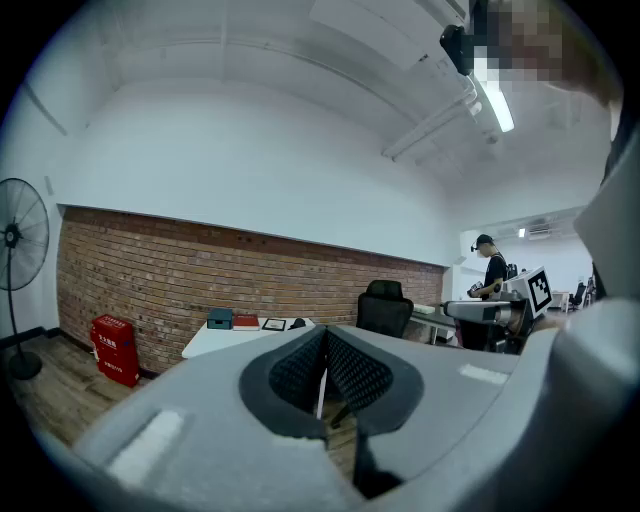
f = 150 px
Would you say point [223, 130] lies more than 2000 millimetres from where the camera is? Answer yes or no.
no

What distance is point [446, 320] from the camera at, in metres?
1.288 metres

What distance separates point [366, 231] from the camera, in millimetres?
1480 millimetres

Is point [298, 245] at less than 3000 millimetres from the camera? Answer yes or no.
yes

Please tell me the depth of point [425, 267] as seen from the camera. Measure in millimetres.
2131 millimetres

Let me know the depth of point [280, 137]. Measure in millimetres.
1168 millimetres

